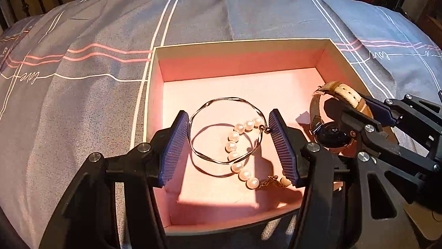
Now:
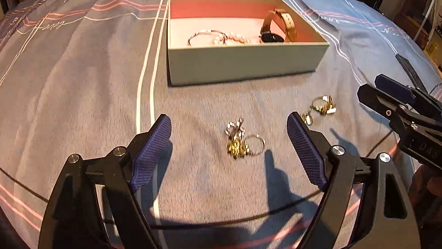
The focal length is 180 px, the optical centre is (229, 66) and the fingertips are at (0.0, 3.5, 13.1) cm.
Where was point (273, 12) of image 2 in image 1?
[328, 91]
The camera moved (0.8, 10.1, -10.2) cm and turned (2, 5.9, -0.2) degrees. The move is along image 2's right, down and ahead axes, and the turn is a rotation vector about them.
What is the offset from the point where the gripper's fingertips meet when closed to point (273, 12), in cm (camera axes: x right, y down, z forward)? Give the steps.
In image 1: (328, 91)
Lens distortion: large, but it has little effect on this depth
With the camera's turn undone = (328, 91) rotated by (-2, -5.9, 0.2) degrees = (305, 96)
Parallax in y = 96 − 12 = 84 px
Pixels from centre = 96 − 66 = 30 px
Depth = (focal length × move down − pixels from centre × move ahead) / parallax = (180 × 10.1 − 30 × (-10.2)) / 84 = (1818 − (-306)) / 84 = 2124 / 84 = 25.3 cm
Right of the camera ≈ 6.5 cm
Down from the camera ≈ -8.2 cm
Offset = (right, down, depth) − fingertips = (6.5, -8.2, 25.3) − (0.0, 3.5, 13.1) = (6.5, -11.7, 12.2) cm
Between the fingers? no
